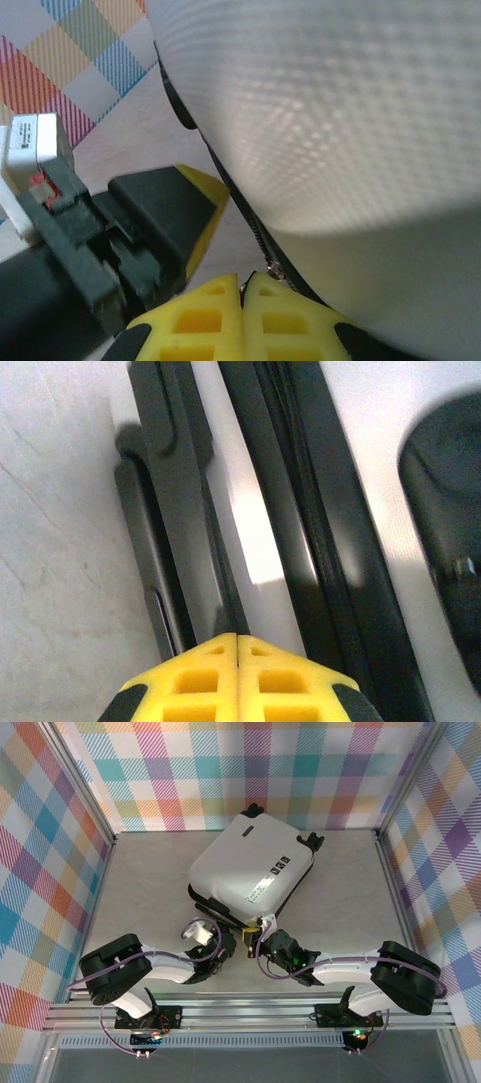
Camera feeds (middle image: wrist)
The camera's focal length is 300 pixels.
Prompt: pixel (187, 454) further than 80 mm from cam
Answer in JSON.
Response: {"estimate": true}

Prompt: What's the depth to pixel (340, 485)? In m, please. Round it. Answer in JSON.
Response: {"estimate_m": 0.10}

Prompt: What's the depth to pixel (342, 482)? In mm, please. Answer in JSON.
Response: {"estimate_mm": 100}

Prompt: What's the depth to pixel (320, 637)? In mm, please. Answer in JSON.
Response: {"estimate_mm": 103}

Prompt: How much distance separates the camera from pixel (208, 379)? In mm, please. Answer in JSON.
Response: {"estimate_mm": 118}

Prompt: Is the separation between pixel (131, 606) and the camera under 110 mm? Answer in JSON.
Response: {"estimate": false}

